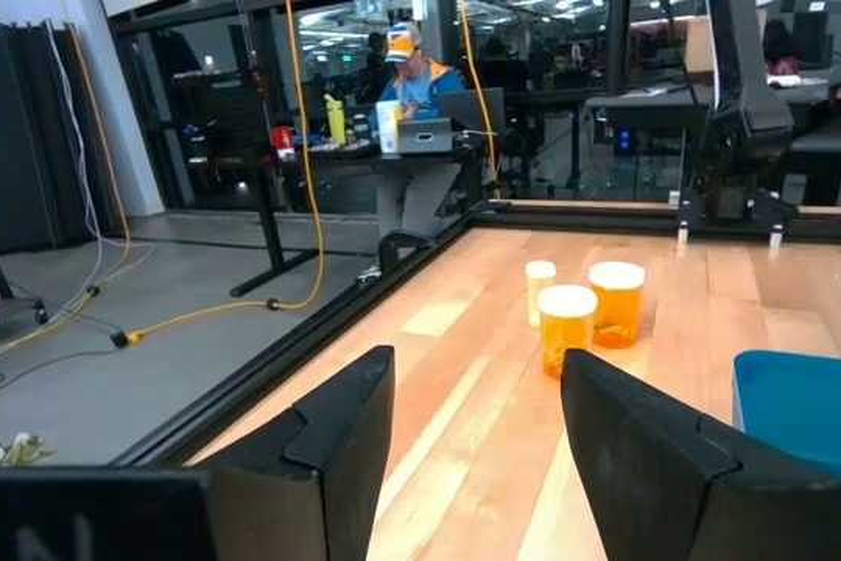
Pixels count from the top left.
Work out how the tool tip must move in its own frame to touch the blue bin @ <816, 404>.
8.4 inches right, 4.3 inches down, 6.1 inches forward
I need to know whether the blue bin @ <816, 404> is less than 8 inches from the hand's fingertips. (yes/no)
No
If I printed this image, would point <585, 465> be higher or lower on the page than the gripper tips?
Lower
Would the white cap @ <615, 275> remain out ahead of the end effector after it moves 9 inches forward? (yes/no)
Yes
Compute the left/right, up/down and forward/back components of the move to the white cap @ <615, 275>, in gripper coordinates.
5.6 inches right, 3.2 inches down, 12.2 inches forward
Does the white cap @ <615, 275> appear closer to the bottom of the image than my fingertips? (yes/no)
No
